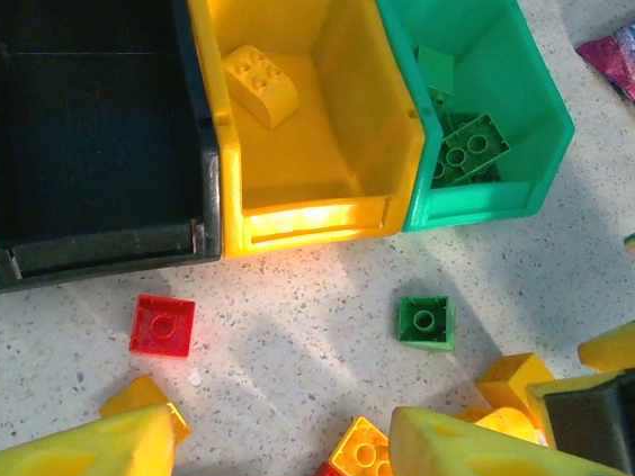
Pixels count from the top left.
If motion from the loose red brick @ (161,326)'s position to the yellow brick @ (365,456)'s position continued one more equal step, would it end up to the left or right of the yellow brick @ (365,456)?

right

Reading the image from left to right, which do you come to first, the loose red brick @ (161,326) or the yellow brick @ (365,456)?

the loose red brick

